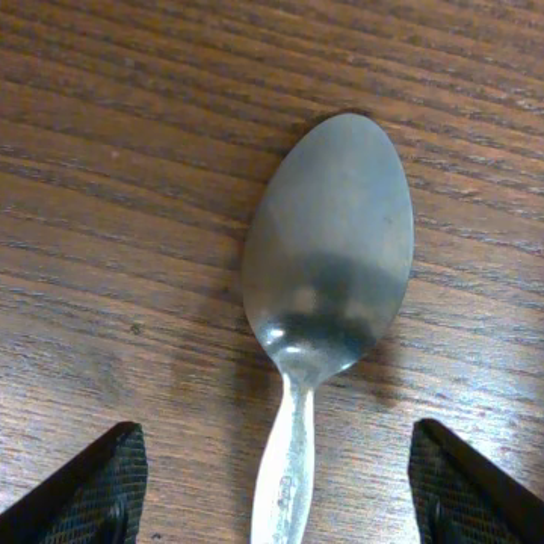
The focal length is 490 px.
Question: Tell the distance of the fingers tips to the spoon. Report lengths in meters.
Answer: 0.040

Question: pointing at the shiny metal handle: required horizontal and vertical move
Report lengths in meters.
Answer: right 0.002; down 0.007

